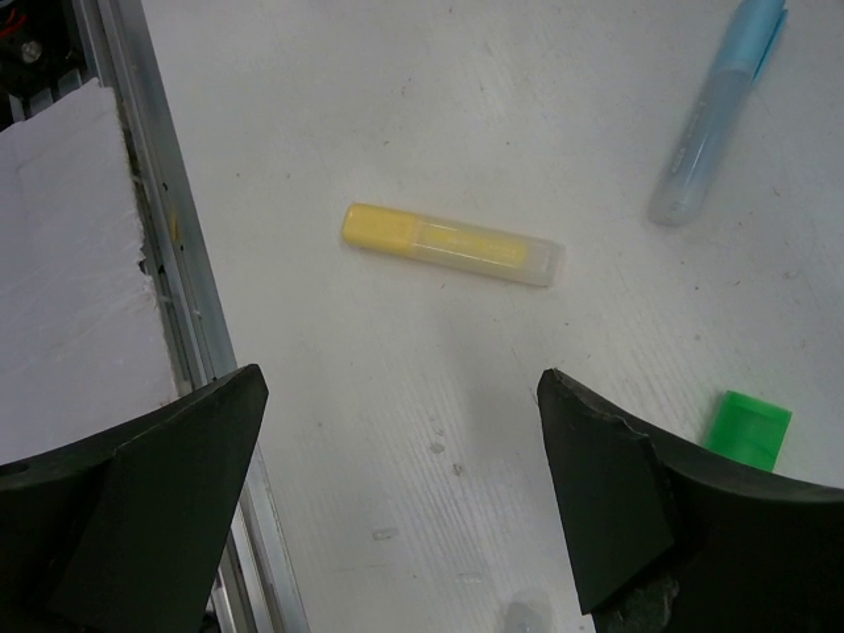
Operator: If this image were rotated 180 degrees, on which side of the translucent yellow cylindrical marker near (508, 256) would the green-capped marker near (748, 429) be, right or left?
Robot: left
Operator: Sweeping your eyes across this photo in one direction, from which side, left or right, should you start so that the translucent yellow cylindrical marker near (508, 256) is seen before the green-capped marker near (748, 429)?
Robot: left
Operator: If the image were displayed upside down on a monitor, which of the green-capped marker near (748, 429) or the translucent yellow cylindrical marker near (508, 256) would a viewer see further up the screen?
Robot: the green-capped marker
